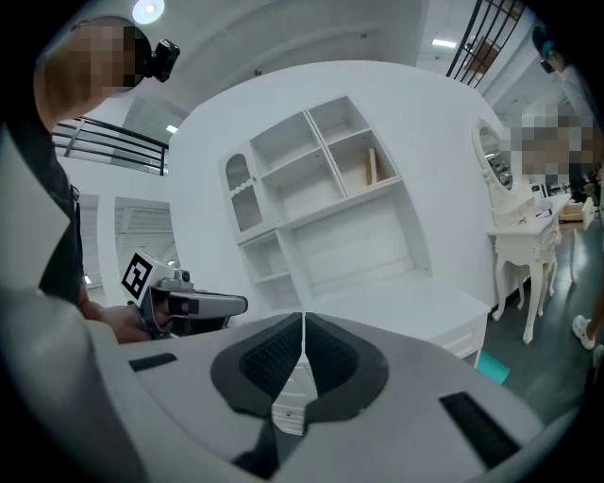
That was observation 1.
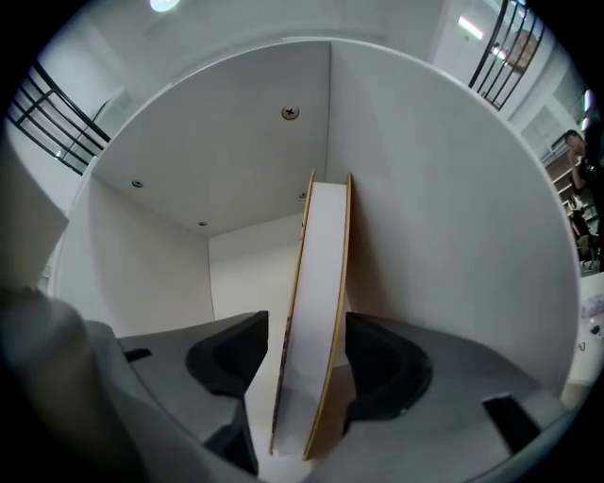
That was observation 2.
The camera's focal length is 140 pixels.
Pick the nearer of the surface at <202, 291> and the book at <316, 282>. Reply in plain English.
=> The book at <316, 282> is closer to the camera.
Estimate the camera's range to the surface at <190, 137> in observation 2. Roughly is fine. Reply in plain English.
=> The surface at <190, 137> in observation 2 sits about 9 centimetres away.
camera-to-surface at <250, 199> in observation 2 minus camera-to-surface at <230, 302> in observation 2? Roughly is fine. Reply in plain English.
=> -3 centimetres, approximately.
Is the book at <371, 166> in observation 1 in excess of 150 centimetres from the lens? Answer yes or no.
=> No.
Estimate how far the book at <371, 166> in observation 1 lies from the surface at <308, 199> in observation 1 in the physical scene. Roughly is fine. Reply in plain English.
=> Close to 45 centimetres.
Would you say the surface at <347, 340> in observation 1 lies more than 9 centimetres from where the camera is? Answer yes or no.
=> No.
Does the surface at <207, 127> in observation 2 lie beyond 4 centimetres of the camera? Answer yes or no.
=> Yes.
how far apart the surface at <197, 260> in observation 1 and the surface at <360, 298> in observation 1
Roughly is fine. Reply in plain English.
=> Approximately 160 centimetres.
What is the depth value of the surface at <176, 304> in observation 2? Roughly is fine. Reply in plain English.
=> It's 16 centimetres away.
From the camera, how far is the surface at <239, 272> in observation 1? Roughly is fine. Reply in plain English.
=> It's roughly 116 centimetres from the lens.
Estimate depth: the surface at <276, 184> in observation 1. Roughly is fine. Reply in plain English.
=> It's 93 centimetres away.
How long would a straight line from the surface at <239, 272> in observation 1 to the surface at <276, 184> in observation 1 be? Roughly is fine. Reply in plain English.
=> 79 centimetres or so.
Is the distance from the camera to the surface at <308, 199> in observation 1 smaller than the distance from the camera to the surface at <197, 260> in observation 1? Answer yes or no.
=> Yes.
